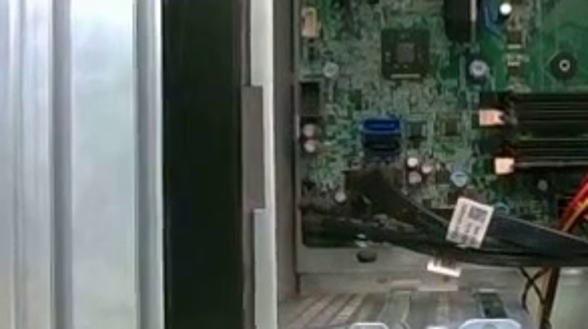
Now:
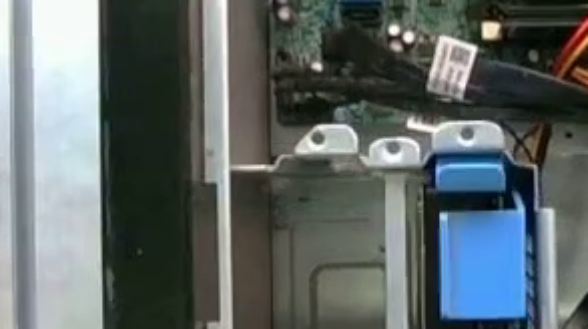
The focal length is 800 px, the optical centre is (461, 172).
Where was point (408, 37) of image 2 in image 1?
[426, 168]
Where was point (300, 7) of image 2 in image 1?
[324, 136]
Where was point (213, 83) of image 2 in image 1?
[263, 292]
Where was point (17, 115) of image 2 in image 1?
[56, 232]
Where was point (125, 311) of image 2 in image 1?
out of view
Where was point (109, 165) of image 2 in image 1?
out of view
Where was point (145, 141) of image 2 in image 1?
out of view
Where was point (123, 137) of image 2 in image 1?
out of view
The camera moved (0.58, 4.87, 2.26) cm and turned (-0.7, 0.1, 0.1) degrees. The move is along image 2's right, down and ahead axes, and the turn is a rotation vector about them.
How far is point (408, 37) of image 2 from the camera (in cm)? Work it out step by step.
In image 1: (426, 168)
Lens distortion: small
Without the rotation = (426, 168) rotated by (0.7, -0.1, -0.1) degrees = (425, 158)
Disparity in y = 158 − 37 = 121 px
Pixels from centre = 158 − 172 = -14 px
Depth = (focal length × move down − pixels from centre × move ahead) / disparity = (800 × 4.87 − (-14) × 2.26) / 121 = (3896 − (-31.64)) / 121 = 3927.64 / 121 = 32.5 cm
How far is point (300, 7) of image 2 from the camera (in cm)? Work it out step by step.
In image 1: (324, 136)
Lens distortion: small
Without the rotation = (324, 136) rotated by (0.7, -0.1, -0.1) degrees = (322, 126)
Disparity in y = 126 − 7 = 119 px
Pixels from centre = 126 − 172 = -46 px
Depth = (focal length × move down − pixels from centre × move ahead) / disparity = (800 × 4.87 − (-46) × 2.26) / 119 = (3896 − (-103.96)) / 119 = 3999.96 / 119 = 33.6 cm
